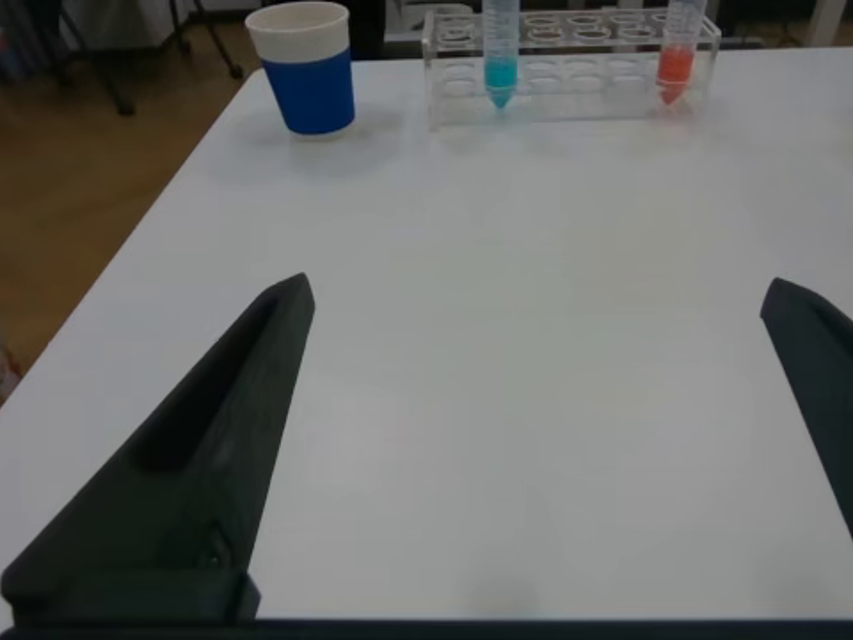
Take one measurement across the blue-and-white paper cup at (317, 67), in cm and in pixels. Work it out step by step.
Actual size ≈ 6.2 cm
Edges: (267, 71), (348, 65)
Apparent size = √((348 - 267)² + (71 - 65)²) = 81 px
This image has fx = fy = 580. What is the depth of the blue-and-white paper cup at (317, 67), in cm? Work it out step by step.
Distance from the camera = focal length × actual size / apparent size = 580 × 6.2 / 81 = 44.4 cm
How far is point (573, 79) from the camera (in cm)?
51.4
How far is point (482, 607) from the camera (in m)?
0.213
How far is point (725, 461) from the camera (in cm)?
25.6
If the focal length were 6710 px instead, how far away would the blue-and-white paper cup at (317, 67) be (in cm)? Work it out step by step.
Distance from the camera = focal length × actual size / apparent size = 6710 × 6.2 / 81 = 513.6 cm
